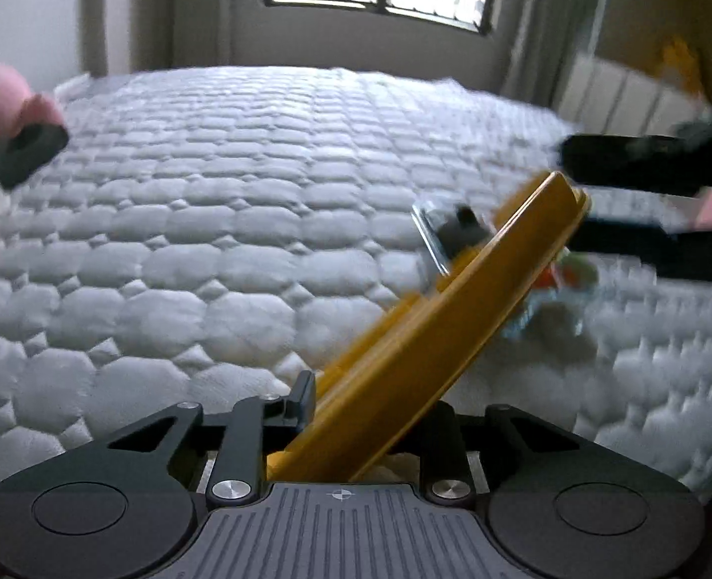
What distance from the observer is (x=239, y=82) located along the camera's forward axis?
90.1 cm

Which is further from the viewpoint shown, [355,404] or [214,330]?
[214,330]

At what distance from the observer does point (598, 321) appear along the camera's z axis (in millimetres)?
340

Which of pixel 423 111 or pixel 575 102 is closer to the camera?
pixel 423 111

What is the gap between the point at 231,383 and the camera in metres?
0.234

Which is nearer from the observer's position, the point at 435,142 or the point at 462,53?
the point at 435,142

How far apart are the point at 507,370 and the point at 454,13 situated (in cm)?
228.9

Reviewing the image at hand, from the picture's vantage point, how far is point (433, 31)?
5.729ft

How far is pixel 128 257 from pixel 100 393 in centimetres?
15.2

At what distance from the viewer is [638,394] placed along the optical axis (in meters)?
0.268

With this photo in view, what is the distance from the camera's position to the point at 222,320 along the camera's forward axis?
0.896 ft

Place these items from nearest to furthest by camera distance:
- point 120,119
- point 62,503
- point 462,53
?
1. point 62,503
2. point 120,119
3. point 462,53

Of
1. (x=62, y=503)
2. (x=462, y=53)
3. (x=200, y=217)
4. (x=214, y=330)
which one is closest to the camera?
(x=62, y=503)

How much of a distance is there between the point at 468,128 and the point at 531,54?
5.041 ft

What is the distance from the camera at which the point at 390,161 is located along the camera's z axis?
55.2 cm

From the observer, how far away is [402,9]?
171.2 cm

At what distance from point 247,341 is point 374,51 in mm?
2100

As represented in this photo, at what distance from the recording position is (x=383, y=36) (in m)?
1.764

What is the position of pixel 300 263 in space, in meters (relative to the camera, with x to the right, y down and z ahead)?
(-0.050, -0.024, 0.338)

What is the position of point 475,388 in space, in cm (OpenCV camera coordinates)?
(8.8, 7.2, 25.8)

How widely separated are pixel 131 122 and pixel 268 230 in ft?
1.691

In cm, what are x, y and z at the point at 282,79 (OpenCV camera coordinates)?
(-21.1, -62.2, 96.3)
